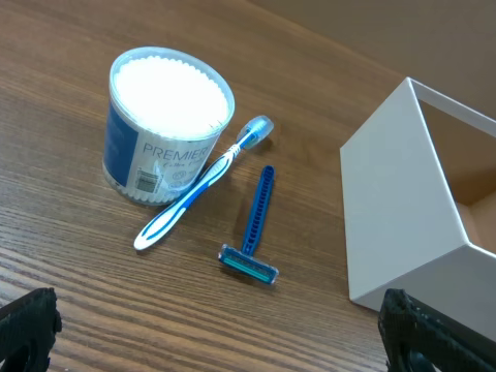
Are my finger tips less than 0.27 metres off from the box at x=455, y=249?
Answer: Yes
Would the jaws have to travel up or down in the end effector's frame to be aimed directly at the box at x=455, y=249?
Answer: Down
